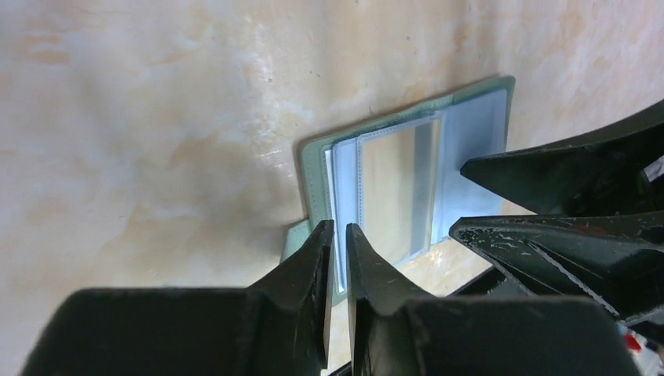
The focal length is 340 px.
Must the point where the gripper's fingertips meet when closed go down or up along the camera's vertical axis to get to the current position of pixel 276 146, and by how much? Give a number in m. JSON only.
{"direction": "up", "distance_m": 0.037}

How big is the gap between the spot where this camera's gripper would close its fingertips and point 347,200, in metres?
0.033

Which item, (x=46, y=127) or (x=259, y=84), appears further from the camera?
(x=259, y=84)

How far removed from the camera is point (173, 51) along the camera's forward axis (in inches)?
4.42

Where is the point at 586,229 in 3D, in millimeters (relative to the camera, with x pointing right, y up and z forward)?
(108, -18, 145)

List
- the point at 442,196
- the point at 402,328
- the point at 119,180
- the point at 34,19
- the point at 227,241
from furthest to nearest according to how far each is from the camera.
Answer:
the point at 442,196
the point at 227,241
the point at 119,180
the point at 34,19
the point at 402,328

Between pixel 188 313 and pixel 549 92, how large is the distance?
31.3 centimetres

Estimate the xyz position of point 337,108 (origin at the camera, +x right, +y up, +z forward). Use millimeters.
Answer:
(0, 37, 158)

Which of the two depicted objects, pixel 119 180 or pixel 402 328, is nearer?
pixel 402 328

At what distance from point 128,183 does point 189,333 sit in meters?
0.108

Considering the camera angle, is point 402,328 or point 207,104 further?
point 207,104

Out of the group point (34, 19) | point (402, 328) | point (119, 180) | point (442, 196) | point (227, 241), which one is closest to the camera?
point (402, 328)

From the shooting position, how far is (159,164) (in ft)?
0.402

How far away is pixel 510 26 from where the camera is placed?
21.1cm

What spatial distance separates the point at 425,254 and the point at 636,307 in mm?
120

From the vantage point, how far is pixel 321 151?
0.160m

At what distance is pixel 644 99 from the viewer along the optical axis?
0.408 m

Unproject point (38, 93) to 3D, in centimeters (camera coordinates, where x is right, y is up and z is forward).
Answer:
(-8.7, 2.7, 9.7)

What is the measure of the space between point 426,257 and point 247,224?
14.8cm

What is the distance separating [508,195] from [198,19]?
0.194 m

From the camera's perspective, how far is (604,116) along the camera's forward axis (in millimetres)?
356

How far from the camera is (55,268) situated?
0.115 metres

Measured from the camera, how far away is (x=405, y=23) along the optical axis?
6.42 inches

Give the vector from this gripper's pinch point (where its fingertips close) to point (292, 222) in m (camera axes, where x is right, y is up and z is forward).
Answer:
(-0.022, 0.002, 0.018)

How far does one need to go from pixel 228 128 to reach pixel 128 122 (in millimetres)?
34

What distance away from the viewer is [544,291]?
173mm

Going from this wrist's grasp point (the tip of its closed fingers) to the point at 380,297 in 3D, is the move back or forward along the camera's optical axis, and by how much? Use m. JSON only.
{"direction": "back", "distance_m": 0.078}
